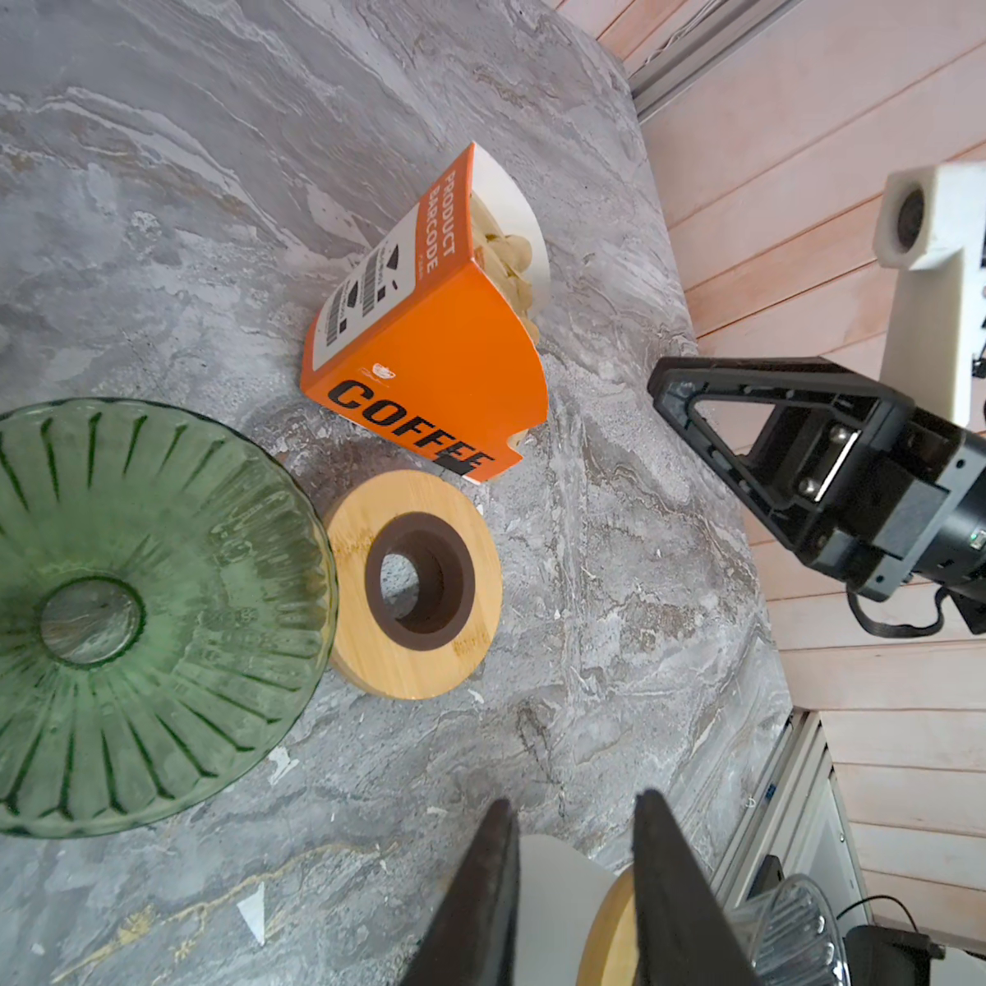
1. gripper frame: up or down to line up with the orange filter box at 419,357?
up
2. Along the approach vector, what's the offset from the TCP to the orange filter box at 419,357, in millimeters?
170 mm
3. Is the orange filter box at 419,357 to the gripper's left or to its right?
left
